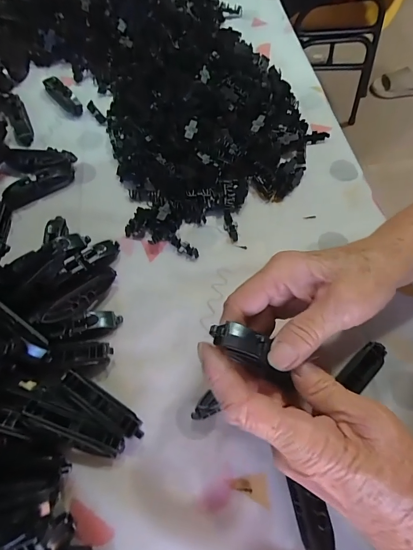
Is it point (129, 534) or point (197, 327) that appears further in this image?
point (197, 327)

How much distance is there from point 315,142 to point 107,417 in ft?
1.213

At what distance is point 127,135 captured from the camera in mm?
384

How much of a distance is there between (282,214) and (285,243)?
0.039 meters

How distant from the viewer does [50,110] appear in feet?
1.343

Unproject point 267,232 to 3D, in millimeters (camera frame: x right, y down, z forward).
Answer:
(63, -44, 341)

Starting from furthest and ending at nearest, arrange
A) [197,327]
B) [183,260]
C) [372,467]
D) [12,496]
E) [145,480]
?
1. [183,260]
2. [197,327]
3. [145,480]
4. [12,496]
5. [372,467]

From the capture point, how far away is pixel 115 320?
0.292m

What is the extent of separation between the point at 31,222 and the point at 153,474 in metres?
0.271

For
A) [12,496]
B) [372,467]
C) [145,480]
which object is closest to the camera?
[372,467]

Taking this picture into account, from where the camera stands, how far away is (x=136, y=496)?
237mm

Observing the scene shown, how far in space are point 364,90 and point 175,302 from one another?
1.168 metres

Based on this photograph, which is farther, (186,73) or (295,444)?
(186,73)

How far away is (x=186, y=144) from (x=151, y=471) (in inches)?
12.37

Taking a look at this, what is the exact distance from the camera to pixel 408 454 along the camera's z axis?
16.4 centimetres

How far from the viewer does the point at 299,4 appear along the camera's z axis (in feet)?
2.967

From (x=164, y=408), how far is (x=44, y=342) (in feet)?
0.362

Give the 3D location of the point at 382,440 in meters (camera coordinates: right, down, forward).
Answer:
(0.090, 0.084, 0.166)

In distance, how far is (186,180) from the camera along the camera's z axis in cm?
34.8

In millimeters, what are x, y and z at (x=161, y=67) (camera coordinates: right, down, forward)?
(-56, -259, 405)

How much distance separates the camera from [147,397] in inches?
10.61

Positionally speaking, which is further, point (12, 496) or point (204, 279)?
point (204, 279)

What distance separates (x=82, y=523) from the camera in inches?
9.16
